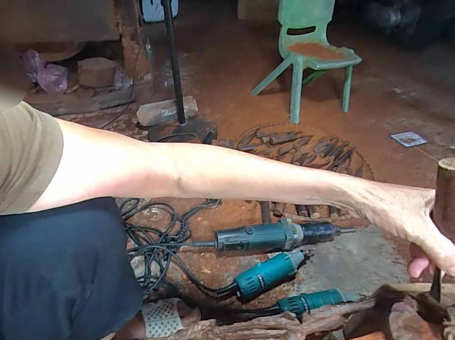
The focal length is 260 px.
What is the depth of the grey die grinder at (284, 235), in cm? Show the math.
Edge pixels: (215, 233), (354, 231)
Real span ≈ 37.1 cm
Apparent span = √((354 − 215)² + (233 − 231)²) = 139 px
Depth = focal length × real span / apparent span = 260 × 37.1 / 139 = 69.4 cm
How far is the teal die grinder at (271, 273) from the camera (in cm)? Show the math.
Edge pixels: (236, 293), (307, 251)
Real span ≈ 20.1 cm
Apparent span = √((307 − 236)² + (293 − 251)²) = 82 px
Depth = focal length × real span / apparent span = 260 × 20.1 / 82 = 63.7 cm
